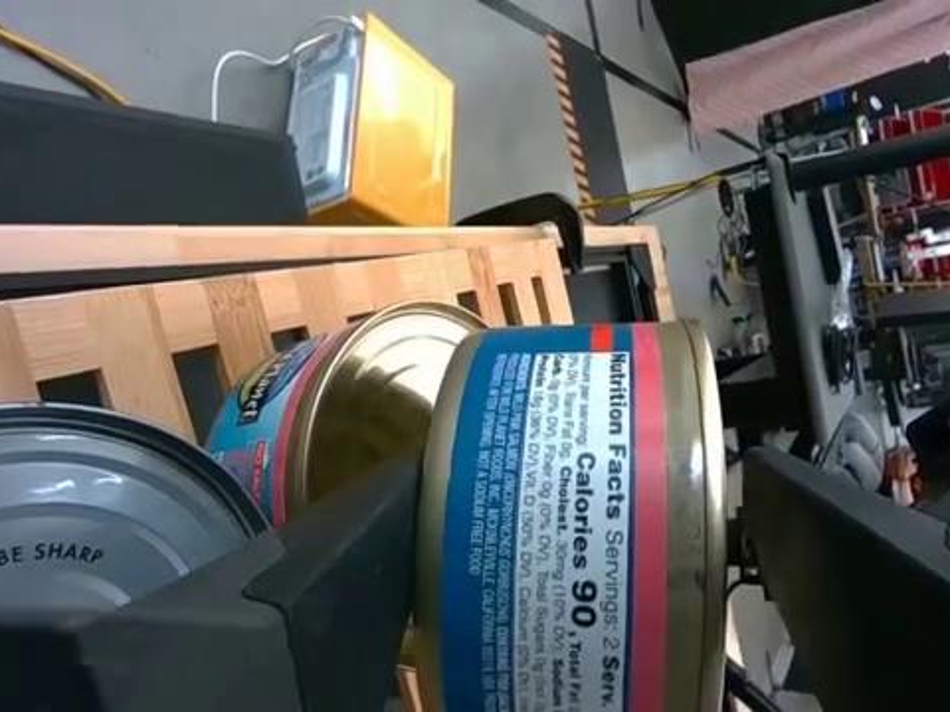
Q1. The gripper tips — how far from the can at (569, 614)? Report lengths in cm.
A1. 2.7

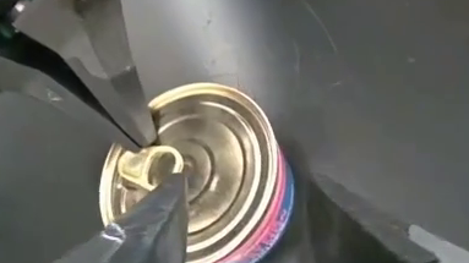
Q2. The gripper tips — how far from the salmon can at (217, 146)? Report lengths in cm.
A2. 6.6

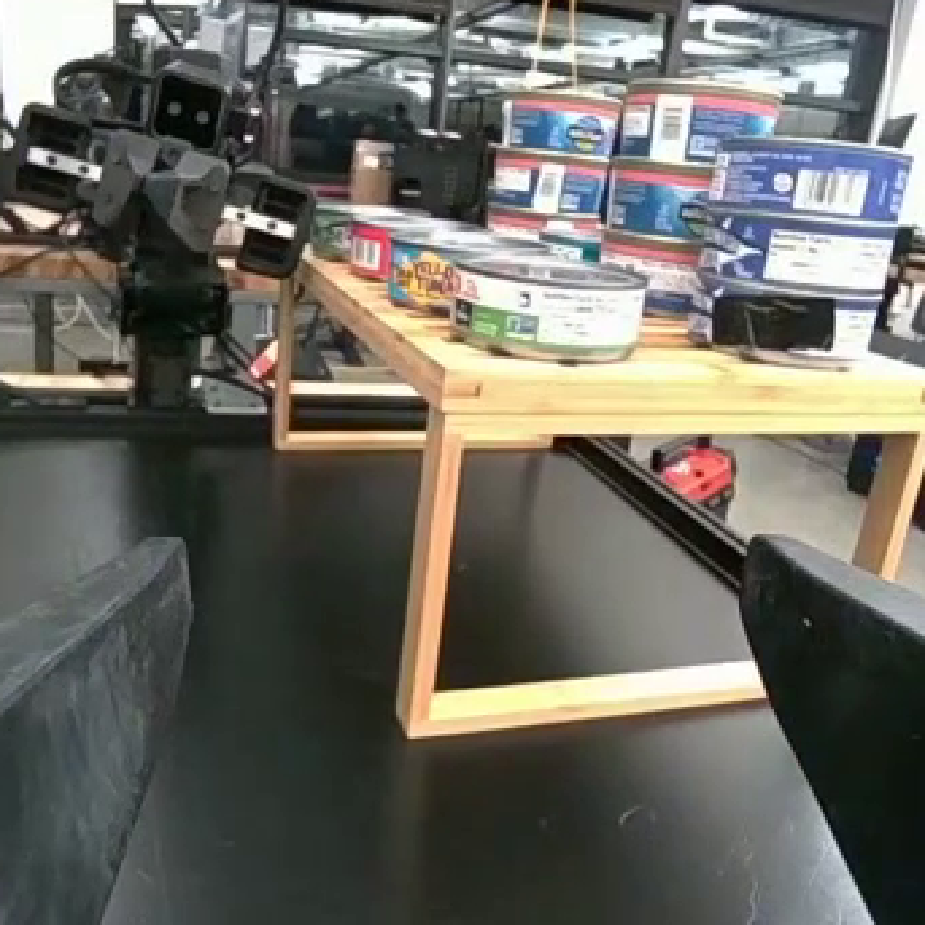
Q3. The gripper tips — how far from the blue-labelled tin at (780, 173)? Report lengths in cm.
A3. 33.8

